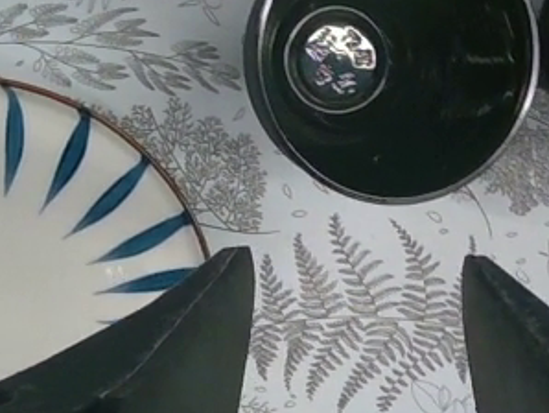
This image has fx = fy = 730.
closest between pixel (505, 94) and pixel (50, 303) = Pixel (505, 94).
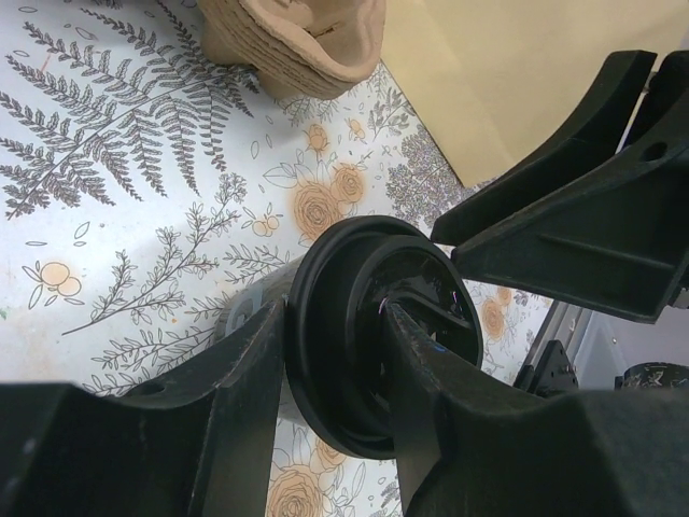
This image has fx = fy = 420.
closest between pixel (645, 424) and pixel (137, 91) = Pixel (645, 424).
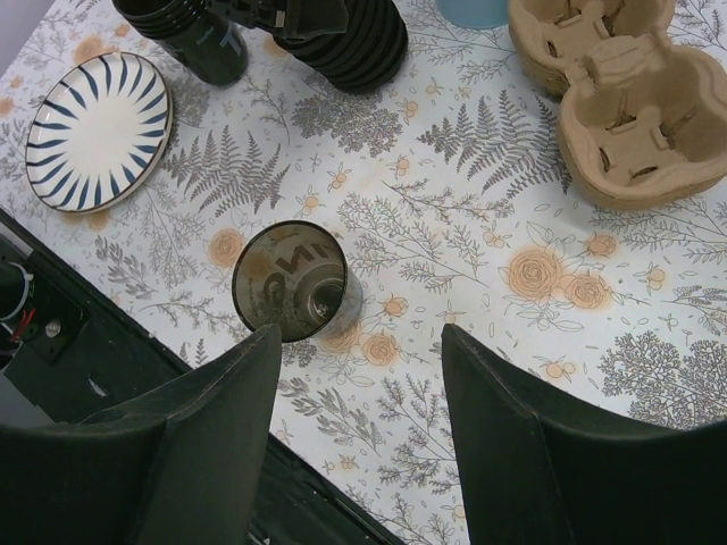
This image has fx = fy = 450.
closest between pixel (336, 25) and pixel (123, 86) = Pixel (336, 25).
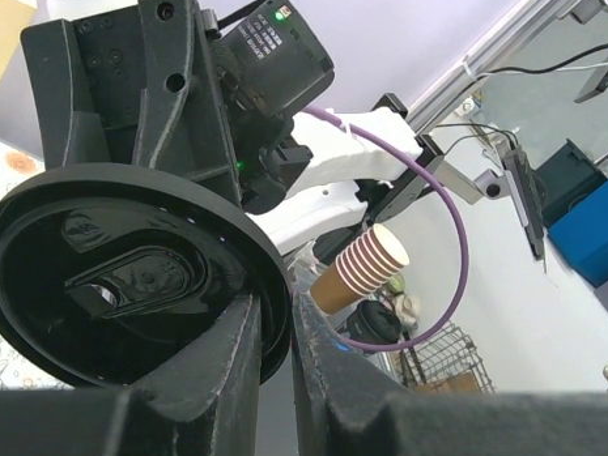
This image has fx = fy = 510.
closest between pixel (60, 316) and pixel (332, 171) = Pixel (60, 316).
